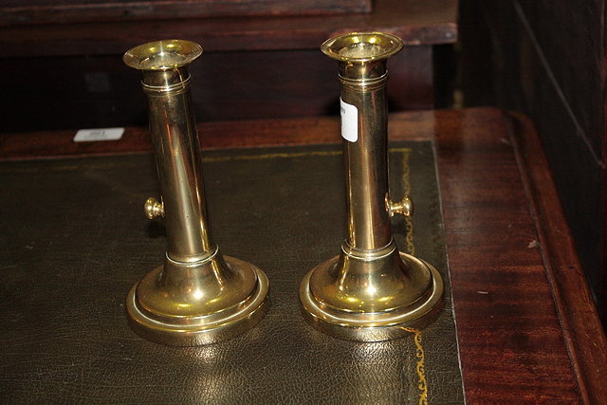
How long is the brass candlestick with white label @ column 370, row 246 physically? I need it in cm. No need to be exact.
21 cm
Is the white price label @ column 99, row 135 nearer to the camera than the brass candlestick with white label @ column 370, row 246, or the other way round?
the brass candlestick with white label
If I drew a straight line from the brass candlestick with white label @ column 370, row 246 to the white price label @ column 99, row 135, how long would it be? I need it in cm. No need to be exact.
43 cm
